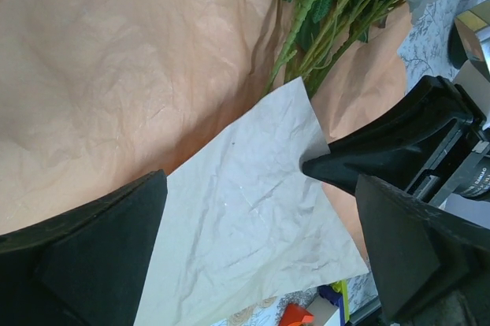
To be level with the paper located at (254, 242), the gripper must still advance 4.0 cm.
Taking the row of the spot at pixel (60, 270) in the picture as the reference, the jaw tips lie above it.
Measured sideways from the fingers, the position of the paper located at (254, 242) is 0.9 cm left.
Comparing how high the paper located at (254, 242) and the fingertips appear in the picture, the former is lower.
